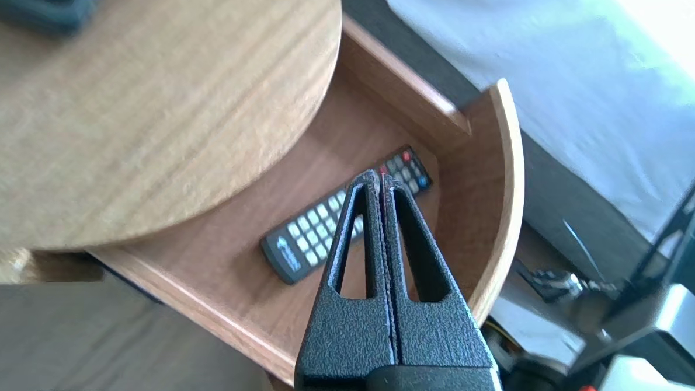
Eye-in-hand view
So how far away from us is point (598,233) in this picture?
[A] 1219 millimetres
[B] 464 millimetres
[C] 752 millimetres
[C]
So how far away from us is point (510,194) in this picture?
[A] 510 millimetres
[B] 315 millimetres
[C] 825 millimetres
[B]
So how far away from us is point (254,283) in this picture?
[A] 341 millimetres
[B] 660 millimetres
[A]
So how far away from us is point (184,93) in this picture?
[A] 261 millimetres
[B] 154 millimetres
[A]
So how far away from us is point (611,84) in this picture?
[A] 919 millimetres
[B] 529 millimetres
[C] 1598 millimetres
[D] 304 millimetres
[B]
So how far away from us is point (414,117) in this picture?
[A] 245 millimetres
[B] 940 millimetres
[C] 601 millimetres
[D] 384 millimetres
[D]
